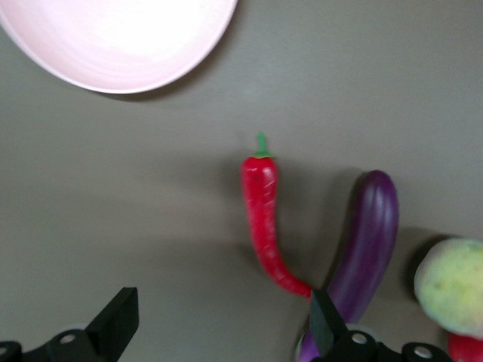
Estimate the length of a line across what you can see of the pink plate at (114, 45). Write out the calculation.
Real span ≈ 15.3 cm
Opposite edges: (19, 47), (213, 47)
Span in the image = 213 - 19 = 194 px
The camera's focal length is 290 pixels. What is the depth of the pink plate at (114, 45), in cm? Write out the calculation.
Distance from the camera = focal length * real span / span in the image = 290 * 15.3 / 194 = 22.9 cm
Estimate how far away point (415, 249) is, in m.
0.285
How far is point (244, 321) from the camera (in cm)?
30.7
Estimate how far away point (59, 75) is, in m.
0.233
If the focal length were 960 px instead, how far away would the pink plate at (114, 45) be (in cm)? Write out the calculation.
Distance from the camera = focal length * real span / span in the image = 960 * 15.3 / 194 = 75.7 cm
